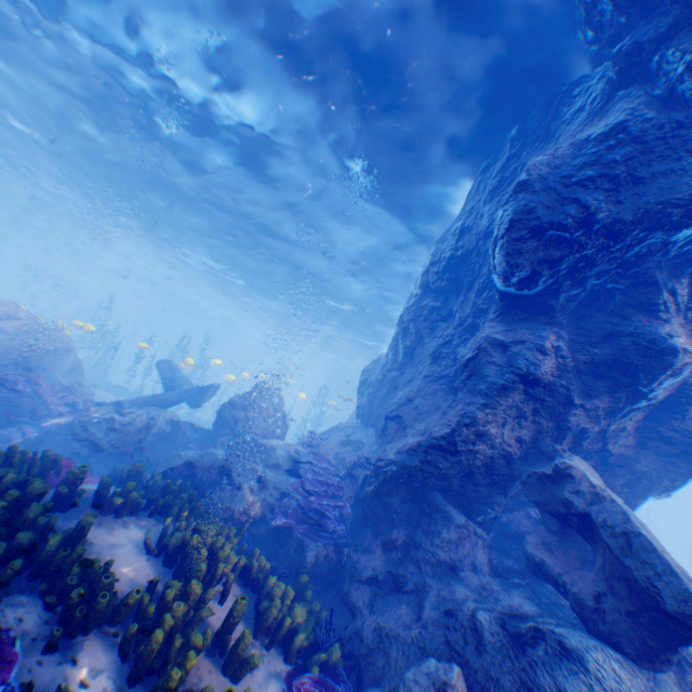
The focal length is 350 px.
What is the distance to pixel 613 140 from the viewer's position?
565 cm

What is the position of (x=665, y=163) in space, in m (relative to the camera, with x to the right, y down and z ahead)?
(4.95, -2.82, 5.36)

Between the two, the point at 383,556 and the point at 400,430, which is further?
the point at 400,430

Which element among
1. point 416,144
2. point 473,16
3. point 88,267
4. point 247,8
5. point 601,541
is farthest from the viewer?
point 88,267

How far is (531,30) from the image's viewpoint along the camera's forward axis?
264 inches

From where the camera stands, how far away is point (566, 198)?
19.0 ft

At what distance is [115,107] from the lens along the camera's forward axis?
1355 centimetres

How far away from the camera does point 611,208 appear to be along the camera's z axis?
556 cm

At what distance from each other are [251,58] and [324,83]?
2150mm

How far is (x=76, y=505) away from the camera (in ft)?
19.3

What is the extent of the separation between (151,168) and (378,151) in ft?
40.8

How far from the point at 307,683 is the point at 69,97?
20365 mm

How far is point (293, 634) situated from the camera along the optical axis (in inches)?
201

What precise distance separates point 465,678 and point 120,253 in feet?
138

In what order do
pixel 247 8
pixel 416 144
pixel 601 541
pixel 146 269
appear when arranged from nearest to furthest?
pixel 601 541 < pixel 247 8 < pixel 416 144 < pixel 146 269

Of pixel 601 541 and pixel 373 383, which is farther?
pixel 373 383

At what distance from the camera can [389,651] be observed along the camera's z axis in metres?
5.44

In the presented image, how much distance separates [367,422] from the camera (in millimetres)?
14852

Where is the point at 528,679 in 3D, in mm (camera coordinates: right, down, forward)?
(2246, 4112, 4266)

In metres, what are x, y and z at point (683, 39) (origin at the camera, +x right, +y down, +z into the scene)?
(4.83, -4.38, 4.95)

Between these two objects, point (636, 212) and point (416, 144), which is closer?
point (636, 212)

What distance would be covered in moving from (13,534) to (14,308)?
1562 centimetres

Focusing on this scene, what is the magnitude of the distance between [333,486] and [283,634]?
128 inches
